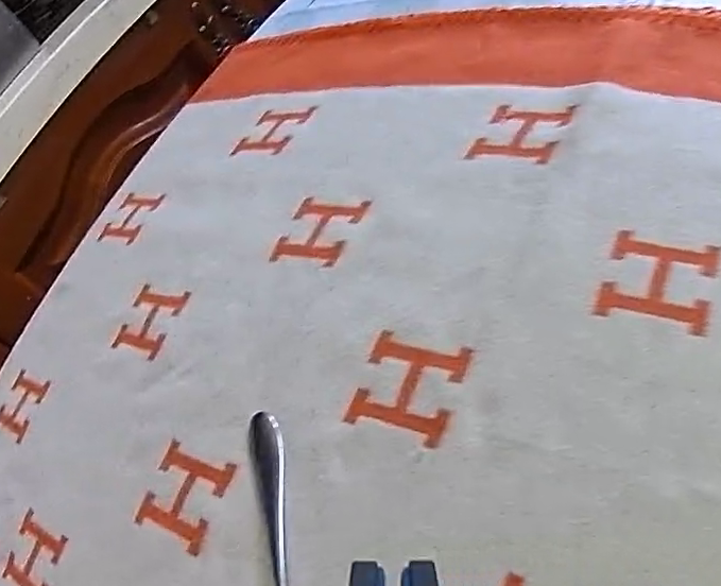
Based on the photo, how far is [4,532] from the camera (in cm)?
31.7

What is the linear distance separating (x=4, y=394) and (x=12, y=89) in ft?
0.911

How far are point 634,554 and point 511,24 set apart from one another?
1.083 feet

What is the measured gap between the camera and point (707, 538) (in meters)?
0.175

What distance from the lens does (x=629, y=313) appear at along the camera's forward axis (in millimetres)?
236

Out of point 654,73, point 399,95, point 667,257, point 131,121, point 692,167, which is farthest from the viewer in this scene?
point 131,121

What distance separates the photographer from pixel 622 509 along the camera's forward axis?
0.636 feet

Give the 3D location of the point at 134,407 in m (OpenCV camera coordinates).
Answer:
(-0.119, 0.057, 0.323)

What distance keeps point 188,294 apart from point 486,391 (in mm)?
188

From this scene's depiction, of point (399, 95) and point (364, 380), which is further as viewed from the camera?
point (399, 95)

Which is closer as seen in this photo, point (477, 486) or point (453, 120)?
point (477, 486)

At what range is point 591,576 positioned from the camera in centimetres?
18.5

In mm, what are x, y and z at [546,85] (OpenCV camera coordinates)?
(100, -118, 337)

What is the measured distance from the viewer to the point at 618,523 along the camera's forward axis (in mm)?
192

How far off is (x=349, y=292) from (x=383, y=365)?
1.88 inches

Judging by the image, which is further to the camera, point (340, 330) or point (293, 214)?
point (293, 214)

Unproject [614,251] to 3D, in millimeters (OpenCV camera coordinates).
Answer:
(104, -20, 256)

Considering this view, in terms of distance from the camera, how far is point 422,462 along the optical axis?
23.6 cm

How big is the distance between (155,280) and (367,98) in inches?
6.76

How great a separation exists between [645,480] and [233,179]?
0.306 m

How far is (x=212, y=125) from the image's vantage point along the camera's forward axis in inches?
18.30

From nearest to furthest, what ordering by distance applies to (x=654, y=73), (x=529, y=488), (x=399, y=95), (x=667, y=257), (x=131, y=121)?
(x=529, y=488) < (x=667, y=257) < (x=654, y=73) < (x=399, y=95) < (x=131, y=121)

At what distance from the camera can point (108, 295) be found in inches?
15.60
